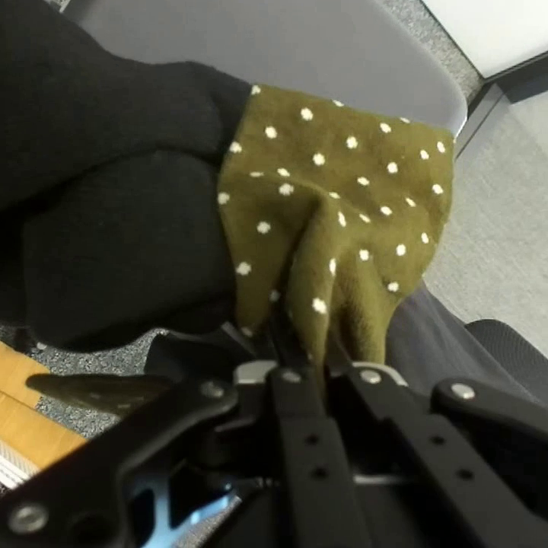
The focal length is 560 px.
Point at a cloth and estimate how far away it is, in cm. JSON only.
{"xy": [339, 197], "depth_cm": 16.8}
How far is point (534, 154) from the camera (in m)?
1.816
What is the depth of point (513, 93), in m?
1.723
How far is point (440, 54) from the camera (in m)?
1.691
